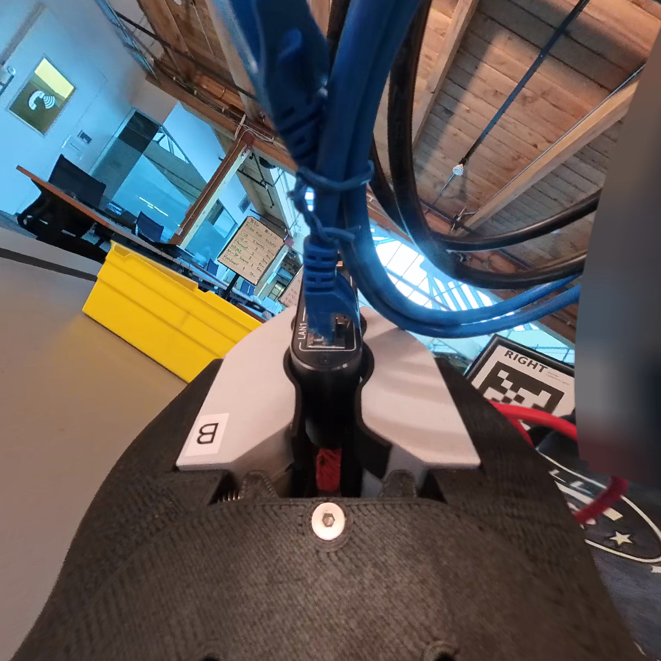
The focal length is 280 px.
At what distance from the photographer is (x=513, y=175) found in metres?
2.99

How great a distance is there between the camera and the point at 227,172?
4.42 metres

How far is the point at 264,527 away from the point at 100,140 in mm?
6411

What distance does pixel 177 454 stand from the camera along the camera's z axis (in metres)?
0.06

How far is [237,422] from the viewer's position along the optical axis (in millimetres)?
72

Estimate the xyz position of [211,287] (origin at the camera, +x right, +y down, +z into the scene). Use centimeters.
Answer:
(-163.6, -58.8, 380.3)

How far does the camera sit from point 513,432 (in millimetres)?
69

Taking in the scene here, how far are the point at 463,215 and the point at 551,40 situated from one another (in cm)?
212.3

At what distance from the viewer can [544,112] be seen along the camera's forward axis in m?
2.33

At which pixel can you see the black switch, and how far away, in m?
[323,365], 0.085 m

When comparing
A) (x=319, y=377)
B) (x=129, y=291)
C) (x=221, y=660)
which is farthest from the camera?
(x=129, y=291)

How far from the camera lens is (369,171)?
0.06 metres

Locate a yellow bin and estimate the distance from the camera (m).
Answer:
[161,307], 0.353 m

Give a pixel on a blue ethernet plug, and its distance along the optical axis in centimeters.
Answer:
(318, 286), 7.9 centimeters

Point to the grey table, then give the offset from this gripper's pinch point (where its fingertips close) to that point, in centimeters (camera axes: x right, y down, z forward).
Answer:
(53, 393), offset (-20.3, 5.6, 6.0)

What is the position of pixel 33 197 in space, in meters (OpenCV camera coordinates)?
(-4.262, -1.907, 3.985)

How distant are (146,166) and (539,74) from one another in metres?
5.39

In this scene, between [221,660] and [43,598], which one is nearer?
[221,660]

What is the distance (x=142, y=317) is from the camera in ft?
1.17

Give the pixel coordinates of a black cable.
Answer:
(465,247)

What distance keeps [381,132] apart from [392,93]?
182.51 inches

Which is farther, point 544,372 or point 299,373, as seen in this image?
point 544,372
